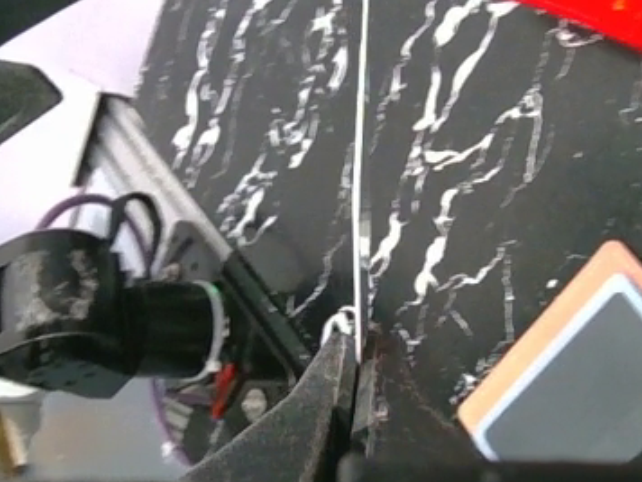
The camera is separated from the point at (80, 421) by 0.708 m.
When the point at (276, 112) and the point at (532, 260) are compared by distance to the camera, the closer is the point at (532, 260).
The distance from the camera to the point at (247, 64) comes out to 0.539 m.
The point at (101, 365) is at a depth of 0.437 m.
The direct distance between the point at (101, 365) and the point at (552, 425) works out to 0.255 m.
